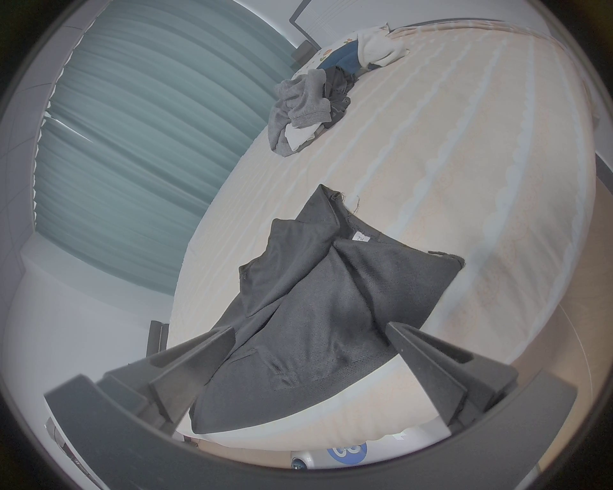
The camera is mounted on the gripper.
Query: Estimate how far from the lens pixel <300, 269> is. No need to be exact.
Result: 18 centimeters
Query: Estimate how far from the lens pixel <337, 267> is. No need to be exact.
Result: 16 centimeters
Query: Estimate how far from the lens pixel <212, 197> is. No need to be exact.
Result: 150 centimeters
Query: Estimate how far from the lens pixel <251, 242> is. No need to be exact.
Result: 34 centimeters
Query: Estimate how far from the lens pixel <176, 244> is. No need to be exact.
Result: 163 centimeters
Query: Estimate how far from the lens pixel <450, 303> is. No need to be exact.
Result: 9 centimeters
